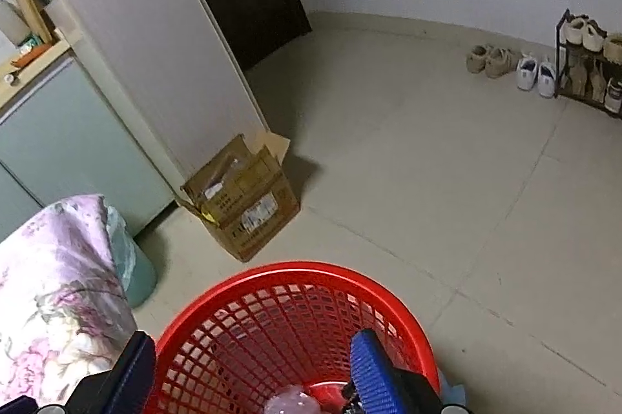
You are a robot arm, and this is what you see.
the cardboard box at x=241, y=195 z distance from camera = 43.5 in
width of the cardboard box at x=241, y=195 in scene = 11.8 in
